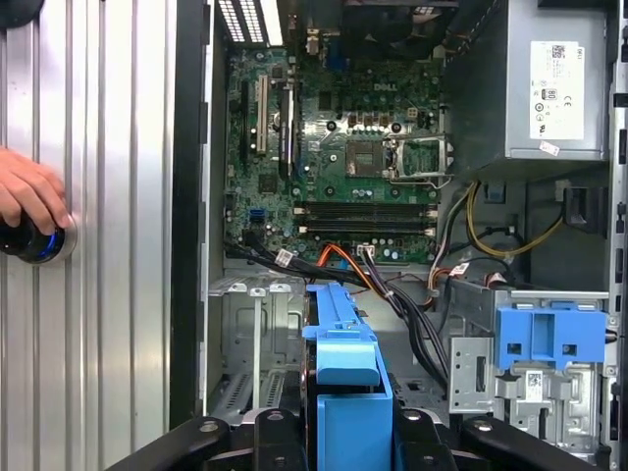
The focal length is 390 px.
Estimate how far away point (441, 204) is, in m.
0.46
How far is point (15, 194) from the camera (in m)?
0.41
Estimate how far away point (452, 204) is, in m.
0.45
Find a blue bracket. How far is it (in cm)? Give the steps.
Position in the image: (559, 334)
Opposite edges: (496, 335), (604, 335)
Span in pixels = 604 - 496 = 108 px
Real span ~ 8.3 cm
Distance from the camera = focal length * real span / span in pixels = 390 * 8.3 / 108 = 30.0 cm
